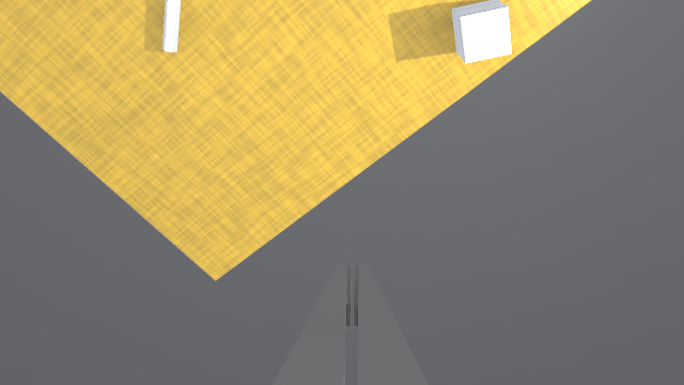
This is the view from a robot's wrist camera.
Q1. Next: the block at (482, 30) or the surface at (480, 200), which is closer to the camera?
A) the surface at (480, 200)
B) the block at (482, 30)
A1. B

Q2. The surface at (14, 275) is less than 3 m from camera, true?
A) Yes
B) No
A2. A

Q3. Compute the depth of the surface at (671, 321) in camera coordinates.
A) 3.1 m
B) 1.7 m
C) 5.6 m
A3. B

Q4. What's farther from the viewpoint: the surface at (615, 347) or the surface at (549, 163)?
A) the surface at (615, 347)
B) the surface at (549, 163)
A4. A

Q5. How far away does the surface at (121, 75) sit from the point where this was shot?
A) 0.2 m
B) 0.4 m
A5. B

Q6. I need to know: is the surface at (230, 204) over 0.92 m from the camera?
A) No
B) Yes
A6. A

